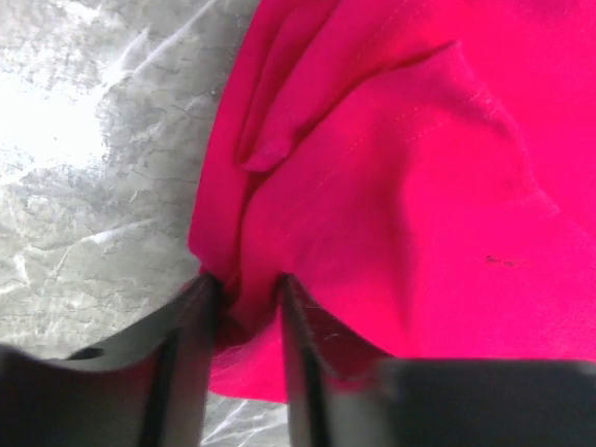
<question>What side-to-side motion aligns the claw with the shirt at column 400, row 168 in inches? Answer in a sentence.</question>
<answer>It comes to 2.0 inches right.</answer>
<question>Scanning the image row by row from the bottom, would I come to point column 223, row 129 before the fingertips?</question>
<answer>No.</answer>
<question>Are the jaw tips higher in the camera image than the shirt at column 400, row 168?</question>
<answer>No.</answer>
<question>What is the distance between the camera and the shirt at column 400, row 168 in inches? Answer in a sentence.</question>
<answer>The camera is 5.3 inches from the shirt at column 400, row 168.</answer>
